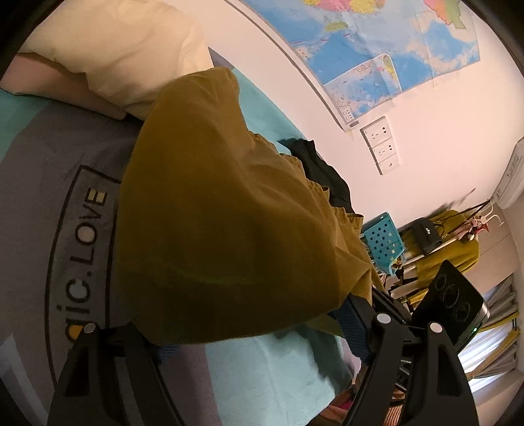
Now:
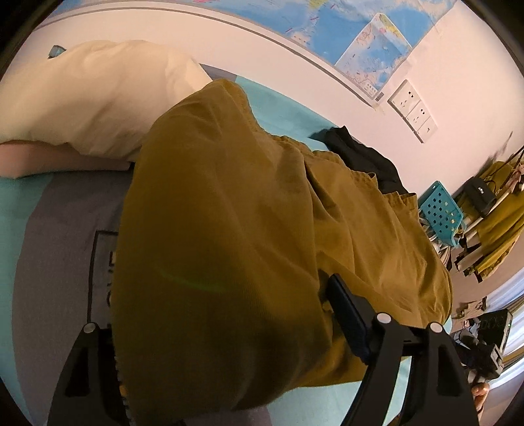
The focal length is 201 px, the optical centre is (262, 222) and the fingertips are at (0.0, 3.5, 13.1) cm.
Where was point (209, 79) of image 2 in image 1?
[212, 64]
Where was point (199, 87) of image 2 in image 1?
[203, 67]
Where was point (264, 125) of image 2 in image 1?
[245, 119]
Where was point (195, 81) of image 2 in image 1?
[200, 60]
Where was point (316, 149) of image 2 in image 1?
[282, 152]
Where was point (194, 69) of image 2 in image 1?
[203, 50]
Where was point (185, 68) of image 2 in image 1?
[198, 46]
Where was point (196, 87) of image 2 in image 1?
[200, 67]
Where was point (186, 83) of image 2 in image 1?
[193, 60]
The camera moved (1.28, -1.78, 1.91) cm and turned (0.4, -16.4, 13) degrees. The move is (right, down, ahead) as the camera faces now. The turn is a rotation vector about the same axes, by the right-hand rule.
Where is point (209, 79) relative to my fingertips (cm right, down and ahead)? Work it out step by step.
In image 1: (212, 64)
Lens distortion: too large to triangulate
Depth by eye ≈ 21.6 cm
Right of the camera ≈ -7.2 cm
Down from the camera ≈ -19.6 cm
From the fingertips = (right, down, depth) − fingertips = (-7.2, -19.6, 21.6) − (0.0, 3.5, 13.1) = (-7.2, -23.1, 8.5) cm
Between the fingers? no
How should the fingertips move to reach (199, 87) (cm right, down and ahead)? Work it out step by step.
In image 1: (203, 67)
Lens distortion: too large to triangulate
Depth by eye ≈ 18.6 cm
Right of the camera ≈ -7.3 cm
Down from the camera ≈ -15.8 cm
From the fingertips = (right, down, depth) − fingertips = (-7.3, -15.8, 18.6) − (0.0, 3.5, 13.1) = (-7.3, -19.3, 5.5) cm
Between the fingers? no
